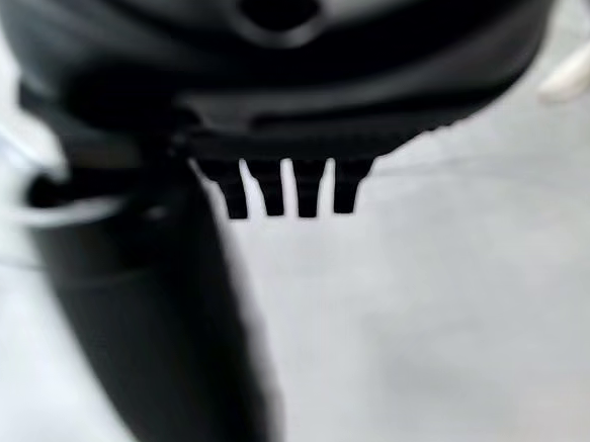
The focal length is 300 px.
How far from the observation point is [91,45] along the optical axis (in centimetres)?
4.7

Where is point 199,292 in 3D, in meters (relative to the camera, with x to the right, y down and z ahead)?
(-0.024, 0.018, 0.076)

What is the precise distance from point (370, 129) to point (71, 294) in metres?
0.074

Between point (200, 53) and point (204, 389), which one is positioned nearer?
point (200, 53)

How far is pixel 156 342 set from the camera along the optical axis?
71mm

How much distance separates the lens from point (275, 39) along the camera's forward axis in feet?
0.153

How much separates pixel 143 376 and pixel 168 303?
0.020 metres

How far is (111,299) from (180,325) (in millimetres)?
16

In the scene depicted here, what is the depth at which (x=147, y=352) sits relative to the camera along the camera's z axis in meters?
0.071

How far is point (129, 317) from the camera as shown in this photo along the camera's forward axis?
6.8cm

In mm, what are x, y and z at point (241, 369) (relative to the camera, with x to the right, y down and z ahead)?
(-18, 51, 104)

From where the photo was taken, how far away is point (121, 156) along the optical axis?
0.208ft

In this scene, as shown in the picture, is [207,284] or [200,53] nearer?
[200,53]

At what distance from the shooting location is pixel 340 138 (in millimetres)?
65

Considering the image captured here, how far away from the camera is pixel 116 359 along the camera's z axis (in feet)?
0.238

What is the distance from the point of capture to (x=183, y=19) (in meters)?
0.045

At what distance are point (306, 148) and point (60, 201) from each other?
5.5 cm

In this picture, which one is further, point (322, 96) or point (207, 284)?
point (207, 284)

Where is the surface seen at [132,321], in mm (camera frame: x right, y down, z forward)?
(-36, 22, 69)

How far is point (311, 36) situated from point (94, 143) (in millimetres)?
46

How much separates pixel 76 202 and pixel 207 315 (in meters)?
0.039
